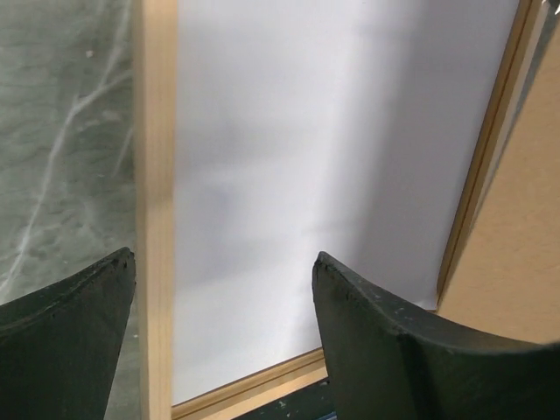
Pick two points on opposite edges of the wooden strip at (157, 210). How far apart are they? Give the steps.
Physical size ~ 1.9 cm
Opposite edges: (136, 210), (172, 210)
Size in pixels = 172 - 136 = 36 px
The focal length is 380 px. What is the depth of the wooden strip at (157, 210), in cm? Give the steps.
Distance = focal length * physical size / size in pixels = 380 * 1.9 / 36 = 20.1 cm
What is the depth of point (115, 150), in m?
0.192
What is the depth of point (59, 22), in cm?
16.1
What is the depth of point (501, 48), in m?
0.328
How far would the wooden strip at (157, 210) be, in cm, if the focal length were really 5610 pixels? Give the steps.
Distance = focal length * physical size / size in pixels = 5610 * 1.9 / 36 = 296.1 cm
